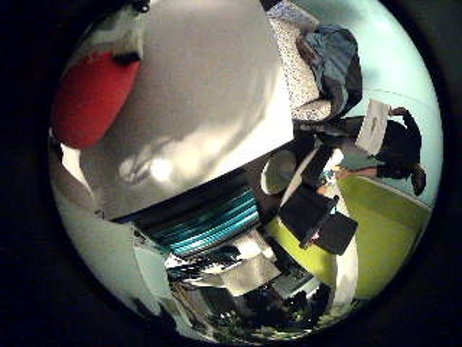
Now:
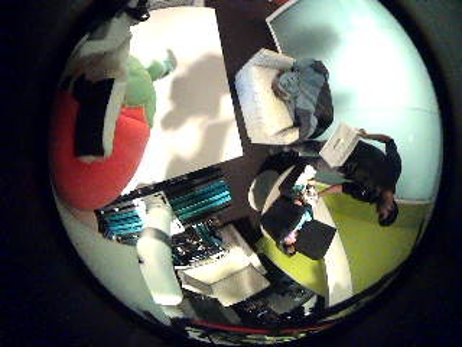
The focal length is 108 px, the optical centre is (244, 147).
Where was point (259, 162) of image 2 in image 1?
hidden
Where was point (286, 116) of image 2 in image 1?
[312, 84]
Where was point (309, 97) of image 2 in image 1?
[338, 66]
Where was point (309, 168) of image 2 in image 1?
[337, 152]
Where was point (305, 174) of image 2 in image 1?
[333, 159]
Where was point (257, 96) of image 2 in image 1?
[281, 52]
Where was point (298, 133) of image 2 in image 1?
[329, 108]
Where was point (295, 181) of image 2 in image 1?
[322, 168]
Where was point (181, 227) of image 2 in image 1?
[181, 261]
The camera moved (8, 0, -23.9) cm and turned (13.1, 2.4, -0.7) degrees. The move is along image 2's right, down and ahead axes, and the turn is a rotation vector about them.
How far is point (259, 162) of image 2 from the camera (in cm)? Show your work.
Match in image 1: hidden, so can't triangulate
Depth ≈ 142.2 cm
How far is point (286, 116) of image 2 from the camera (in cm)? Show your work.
Match in image 1: (312, 84)
Lens distortion: too large to triangulate
Depth ≈ 101.6 cm
